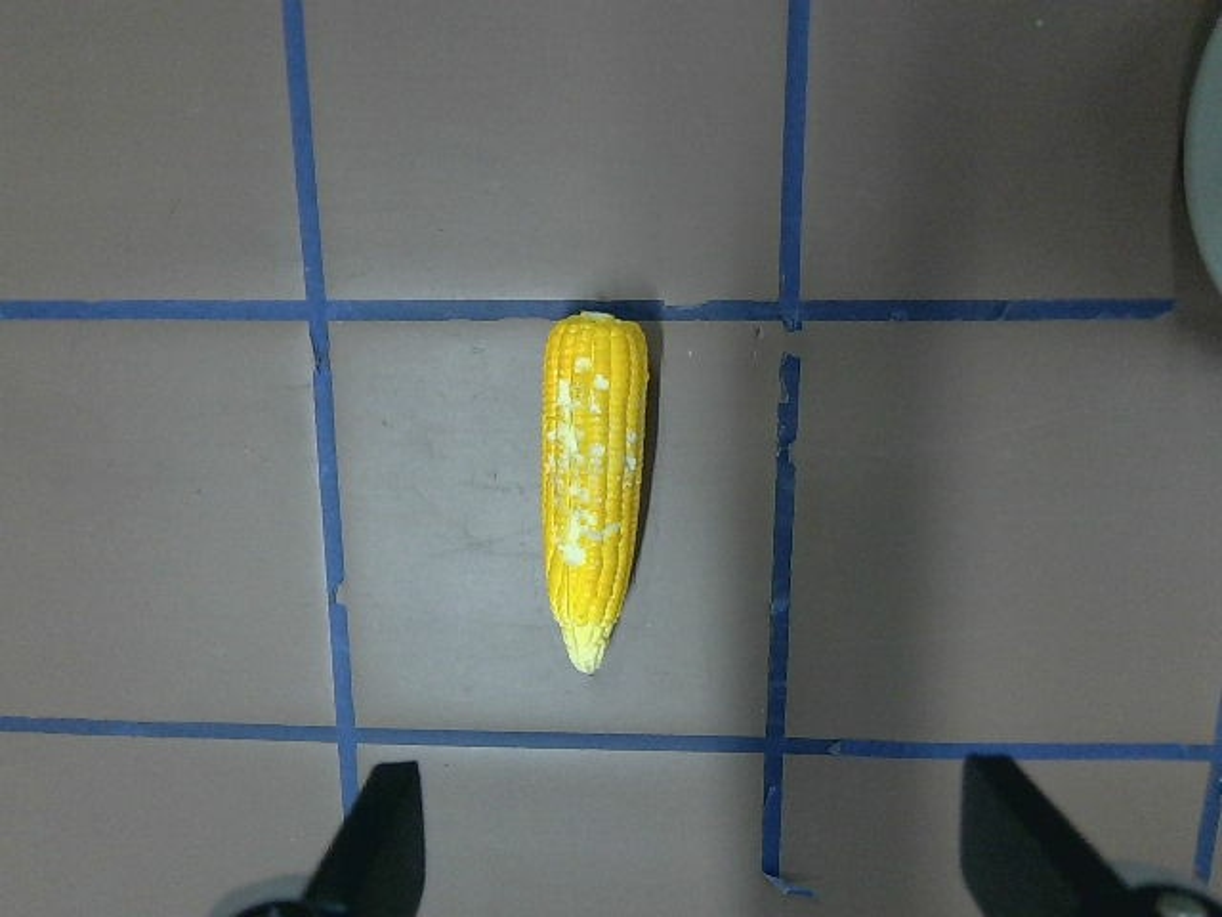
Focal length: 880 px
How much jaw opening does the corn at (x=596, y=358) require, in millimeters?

Best guess: 47 millimeters.

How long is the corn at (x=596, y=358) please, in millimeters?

186 millimeters.

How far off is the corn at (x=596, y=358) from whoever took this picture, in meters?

About 0.401 meters from the camera.

